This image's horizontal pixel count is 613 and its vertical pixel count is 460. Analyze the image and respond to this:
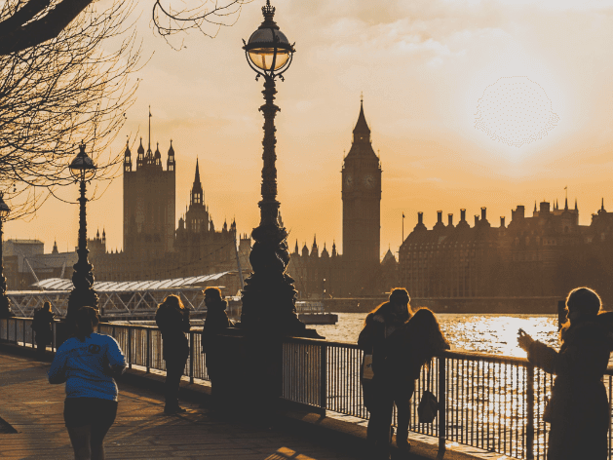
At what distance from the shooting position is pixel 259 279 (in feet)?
55.2

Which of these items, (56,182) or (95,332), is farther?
(56,182)

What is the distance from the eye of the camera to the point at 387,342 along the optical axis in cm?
1138

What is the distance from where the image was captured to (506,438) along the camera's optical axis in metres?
11.1

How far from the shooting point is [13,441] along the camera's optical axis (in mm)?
14425

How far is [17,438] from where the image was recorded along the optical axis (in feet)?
48.6

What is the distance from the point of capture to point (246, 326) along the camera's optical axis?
56.0 ft

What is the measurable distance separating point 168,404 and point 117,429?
2094mm

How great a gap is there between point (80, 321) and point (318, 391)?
20.4 feet

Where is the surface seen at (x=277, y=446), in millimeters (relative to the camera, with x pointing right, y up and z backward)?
(-338, -2572, -13744)

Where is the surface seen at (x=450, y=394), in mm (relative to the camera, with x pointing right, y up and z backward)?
(1474, -1685, -11708)

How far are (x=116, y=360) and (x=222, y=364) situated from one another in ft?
25.6

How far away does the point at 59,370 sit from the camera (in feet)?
31.9

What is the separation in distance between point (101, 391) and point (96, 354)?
30 cm

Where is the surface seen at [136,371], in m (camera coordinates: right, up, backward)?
(-3.44, -2.94, -24.43)

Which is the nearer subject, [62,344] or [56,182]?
[62,344]

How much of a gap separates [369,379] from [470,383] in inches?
40.8

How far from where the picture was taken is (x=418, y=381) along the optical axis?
12532 millimetres

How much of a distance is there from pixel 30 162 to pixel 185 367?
4.60m

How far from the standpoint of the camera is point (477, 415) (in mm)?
11362
